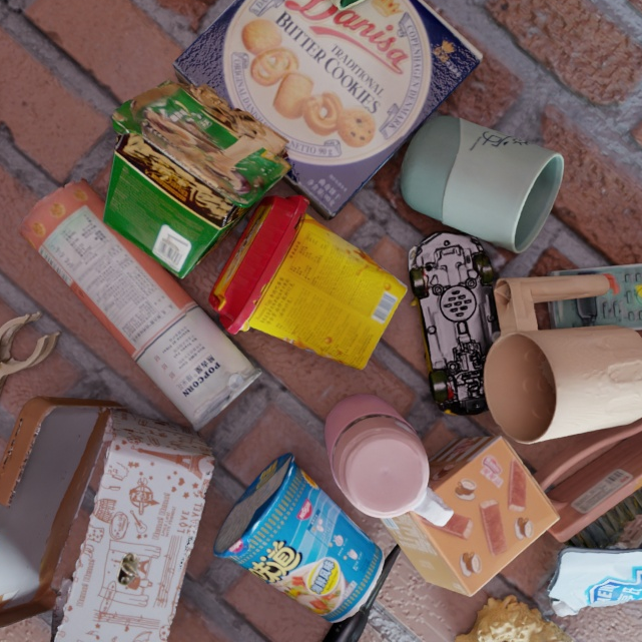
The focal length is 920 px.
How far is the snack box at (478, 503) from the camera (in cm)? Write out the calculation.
Edges: (411, 563), (524, 463)
Real span parallel to the image plane ≈ 11.6 cm
Span in the image = √((524 - 411)² + (563 - 463)²) = 151 px
Distance = focal length × real span / span in the image = 920 × 11.6 / 151 = 70.7 cm
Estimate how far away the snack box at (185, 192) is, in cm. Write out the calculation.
Edges: (241, 110), (137, 246)
Real span parallel to the image plane ≈ 13.1 cm
Span in the image = √((241 - 137)² + (246 - 110)²) = 171 px
Distance = focal length × real span / span in the image = 920 × 13.1 / 171 = 70.5 cm
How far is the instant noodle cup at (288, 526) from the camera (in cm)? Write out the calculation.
Edges: (239, 496), (377, 579)
Real span parallel to the image plane ≈ 12.7 cm
Span in the image = √((377 - 239)² + (579 - 496)²) = 161 px
Distance = focal length × real span / span in the image = 920 × 12.7 / 161 = 72.6 cm
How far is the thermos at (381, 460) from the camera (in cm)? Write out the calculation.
Edges: (377, 396), (434, 525)
Real span parallel to the image plane ≈ 10.3 cm
Span in the image = √((434 - 377)² + (525 - 396)²) = 141 px
Distance = focal length × real span / span in the image = 920 × 10.3 / 141 = 67.2 cm
